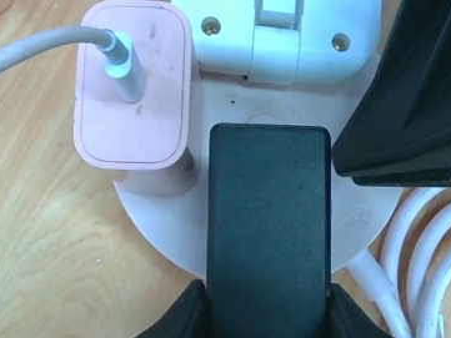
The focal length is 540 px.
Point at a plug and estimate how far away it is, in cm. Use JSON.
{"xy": [138, 75], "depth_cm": 12.1}
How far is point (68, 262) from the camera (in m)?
0.193
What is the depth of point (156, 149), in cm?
12.9
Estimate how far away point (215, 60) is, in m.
0.163
